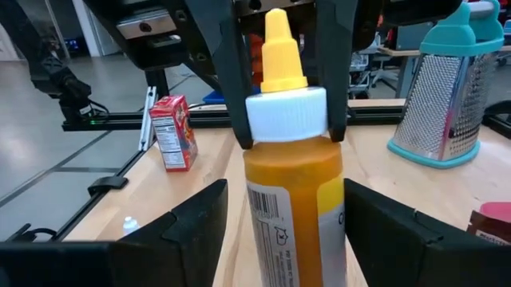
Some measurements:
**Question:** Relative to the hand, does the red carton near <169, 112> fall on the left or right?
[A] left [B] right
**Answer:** [A] left

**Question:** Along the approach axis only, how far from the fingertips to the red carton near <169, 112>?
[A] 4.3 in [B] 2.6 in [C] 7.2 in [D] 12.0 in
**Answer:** [D] 12.0 in

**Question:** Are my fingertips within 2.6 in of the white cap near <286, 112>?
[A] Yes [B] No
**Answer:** [A] Yes

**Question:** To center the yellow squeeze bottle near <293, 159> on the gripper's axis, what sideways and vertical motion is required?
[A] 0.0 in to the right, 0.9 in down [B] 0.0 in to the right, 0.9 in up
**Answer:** [B] 0.0 in to the right, 0.9 in up

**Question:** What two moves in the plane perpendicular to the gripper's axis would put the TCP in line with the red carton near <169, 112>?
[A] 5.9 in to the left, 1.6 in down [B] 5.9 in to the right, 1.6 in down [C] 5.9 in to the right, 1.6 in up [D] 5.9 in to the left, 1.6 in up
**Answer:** [A] 5.9 in to the left, 1.6 in down

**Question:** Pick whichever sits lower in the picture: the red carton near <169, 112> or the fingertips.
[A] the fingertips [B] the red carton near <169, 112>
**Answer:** [A] the fingertips

